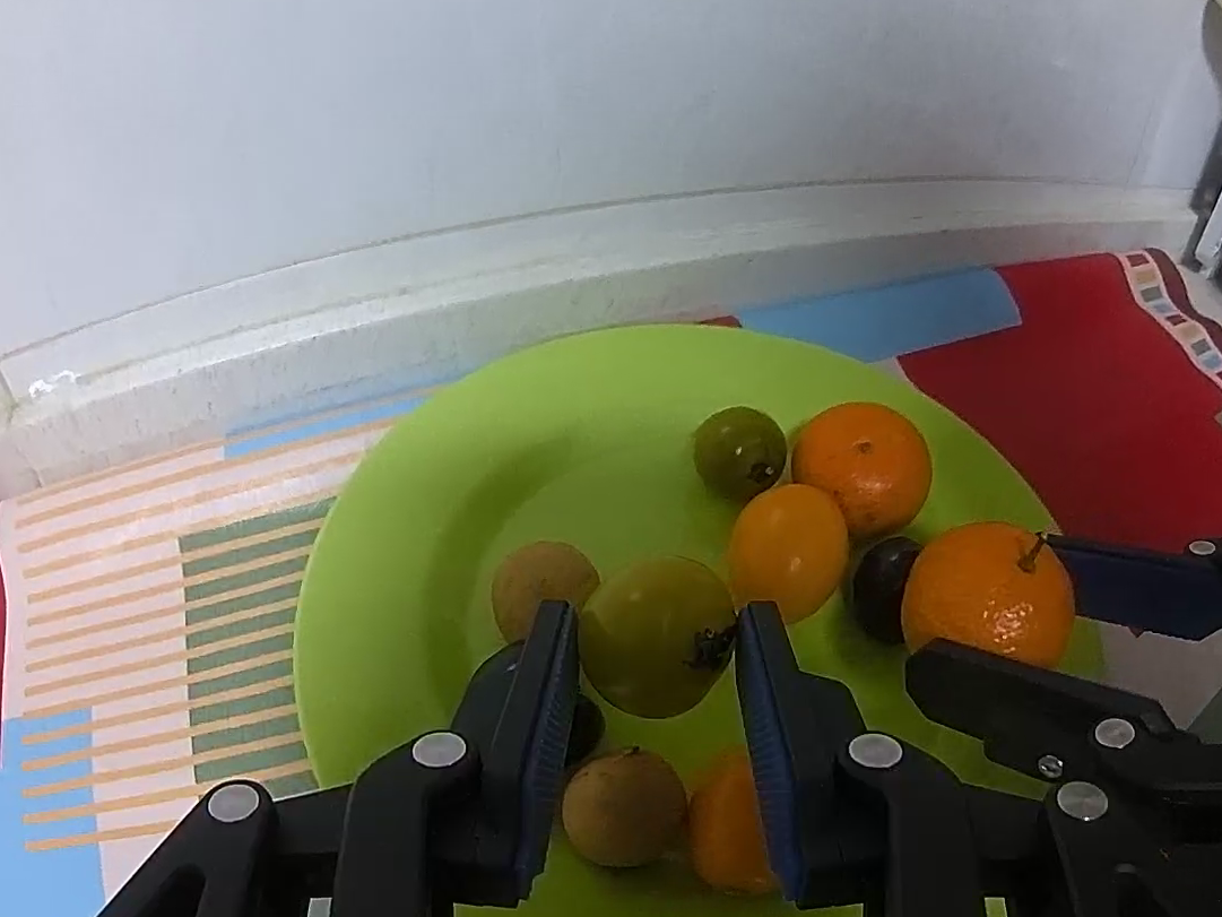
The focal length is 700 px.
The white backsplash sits 7 inches from the camera.
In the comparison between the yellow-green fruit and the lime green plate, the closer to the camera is the yellow-green fruit.
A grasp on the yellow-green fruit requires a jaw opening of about 1 inch.
